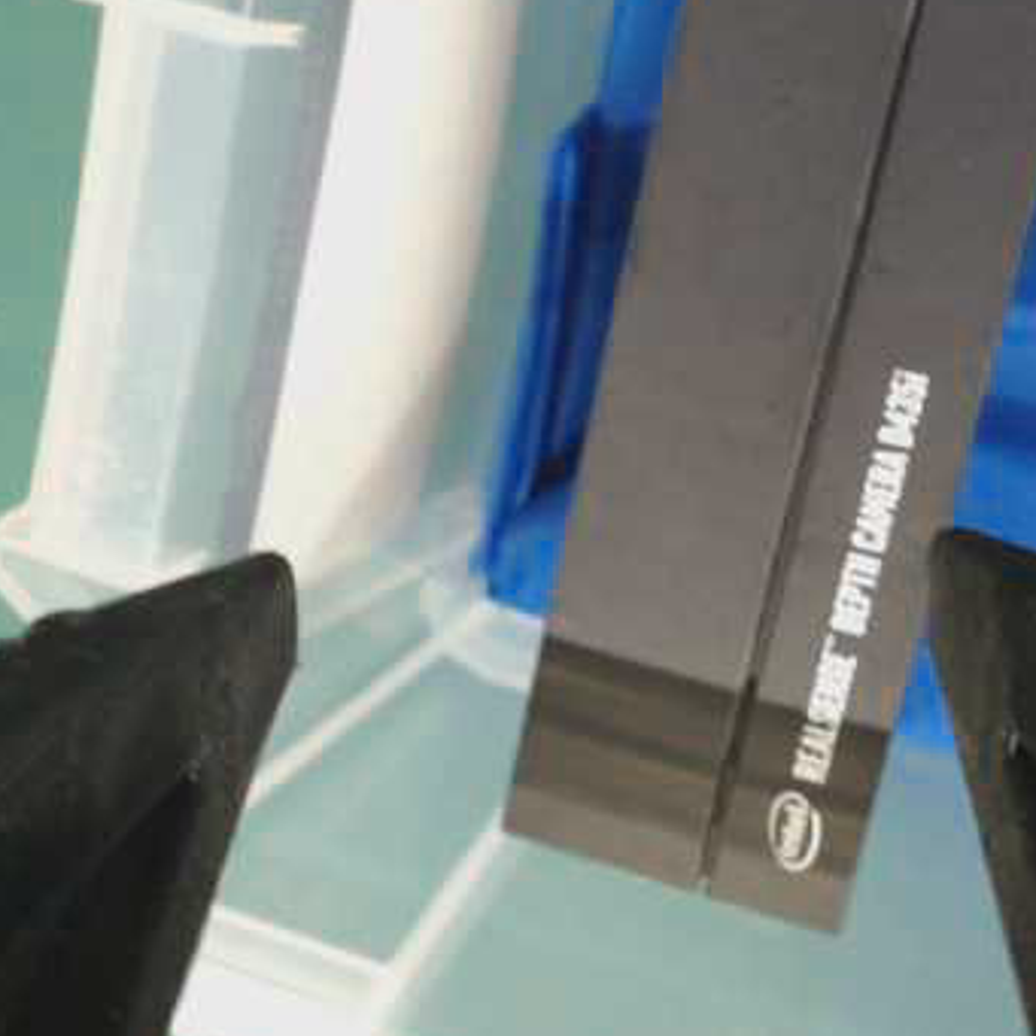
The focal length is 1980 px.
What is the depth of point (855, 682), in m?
0.273
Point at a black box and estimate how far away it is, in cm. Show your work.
Pixel: (873, 53)
Opposite edges: (609, 348), (971, 438)
Span in pixels = sqrt((971 - 609)^2 + (438 - 348)^2) = 373 px
Actual span: about 5.1 cm
Depth = focal length * actual span / span in pixels = 1980 * 5.1 / 373 = 27.1 cm
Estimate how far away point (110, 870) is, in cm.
13.0
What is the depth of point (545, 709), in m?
0.287
